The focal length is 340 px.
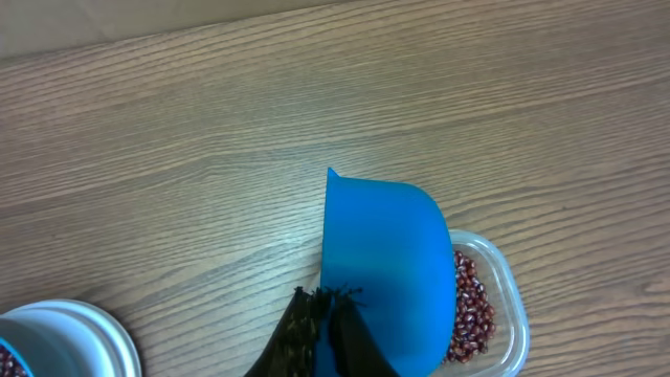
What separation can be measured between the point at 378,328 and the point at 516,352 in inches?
8.19

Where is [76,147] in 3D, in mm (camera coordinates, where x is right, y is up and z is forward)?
(-255, 40, 337)

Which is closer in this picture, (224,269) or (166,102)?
(224,269)

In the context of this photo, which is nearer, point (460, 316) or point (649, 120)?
point (460, 316)

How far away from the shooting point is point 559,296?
323 mm

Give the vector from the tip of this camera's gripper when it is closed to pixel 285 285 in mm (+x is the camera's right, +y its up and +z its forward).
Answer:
(-43, -57, 221)

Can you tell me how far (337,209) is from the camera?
0.111 m

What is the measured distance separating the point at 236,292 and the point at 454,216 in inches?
8.76

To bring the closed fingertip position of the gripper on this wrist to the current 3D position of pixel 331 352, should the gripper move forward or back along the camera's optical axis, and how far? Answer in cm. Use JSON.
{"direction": "back", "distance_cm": 1.9}

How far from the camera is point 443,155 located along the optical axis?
0.350 meters

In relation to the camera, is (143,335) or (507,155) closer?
(143,335)

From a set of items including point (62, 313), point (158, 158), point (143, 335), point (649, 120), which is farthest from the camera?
point (649, 120)

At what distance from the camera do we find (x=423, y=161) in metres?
0.348

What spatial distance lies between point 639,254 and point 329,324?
1.314ft

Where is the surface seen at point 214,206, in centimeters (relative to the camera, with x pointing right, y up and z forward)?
(-11.4, -1.9, 32.9)

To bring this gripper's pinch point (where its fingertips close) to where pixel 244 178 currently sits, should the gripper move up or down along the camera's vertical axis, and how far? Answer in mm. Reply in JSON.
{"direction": "up", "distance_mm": 43}

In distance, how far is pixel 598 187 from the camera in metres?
0.349

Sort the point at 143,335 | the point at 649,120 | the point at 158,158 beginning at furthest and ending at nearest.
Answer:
the point at 649,120 > the point at 158,158 > the point at 143,335

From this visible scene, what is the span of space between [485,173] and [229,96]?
27.6cm

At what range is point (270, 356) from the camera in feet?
0.196

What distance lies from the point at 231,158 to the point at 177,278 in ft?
0.406

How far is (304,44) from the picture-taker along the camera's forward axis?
14.64 inches

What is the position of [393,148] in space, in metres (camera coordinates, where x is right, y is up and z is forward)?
(0.063, 0.040, 0.350)

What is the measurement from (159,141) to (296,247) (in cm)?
17.5

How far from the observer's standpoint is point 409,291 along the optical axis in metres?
0.094

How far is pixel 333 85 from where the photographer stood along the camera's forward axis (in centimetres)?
36.3

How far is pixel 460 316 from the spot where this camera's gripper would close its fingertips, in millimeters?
224
